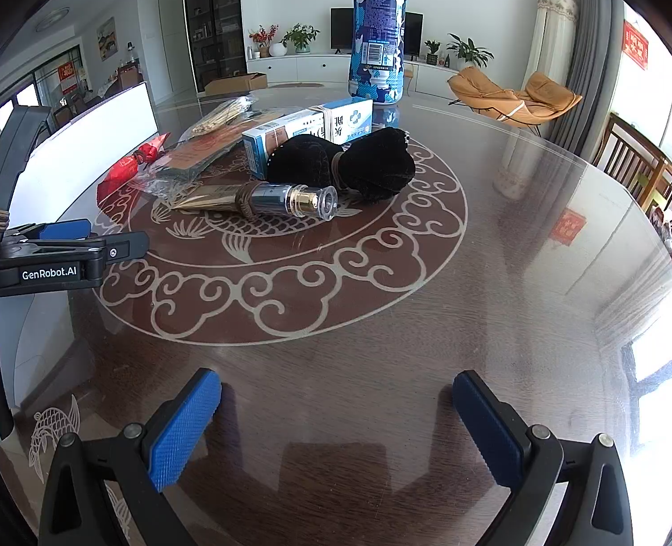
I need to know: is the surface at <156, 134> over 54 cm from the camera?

No

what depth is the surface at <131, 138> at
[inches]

About 12.3 in.

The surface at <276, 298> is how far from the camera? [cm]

13.9 cm or so.

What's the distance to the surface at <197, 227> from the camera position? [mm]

Somewhere near 178 mm.

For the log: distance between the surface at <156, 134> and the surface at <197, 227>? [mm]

approx 346 mm

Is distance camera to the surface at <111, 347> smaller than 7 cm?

No

